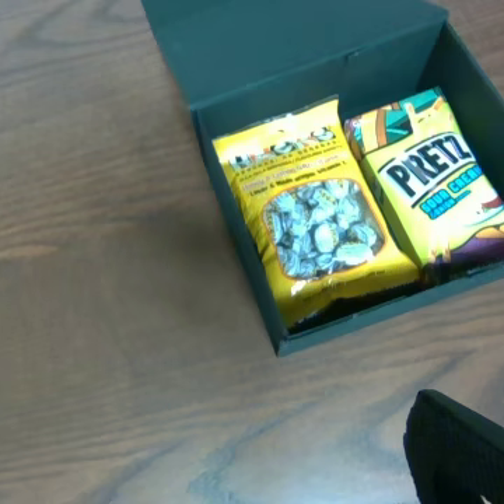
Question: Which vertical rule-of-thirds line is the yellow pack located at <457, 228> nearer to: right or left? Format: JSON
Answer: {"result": "right"}

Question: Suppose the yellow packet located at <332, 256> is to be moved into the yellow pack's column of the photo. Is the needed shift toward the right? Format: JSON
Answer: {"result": "yes"}

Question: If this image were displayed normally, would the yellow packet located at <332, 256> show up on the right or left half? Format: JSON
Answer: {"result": "right"}

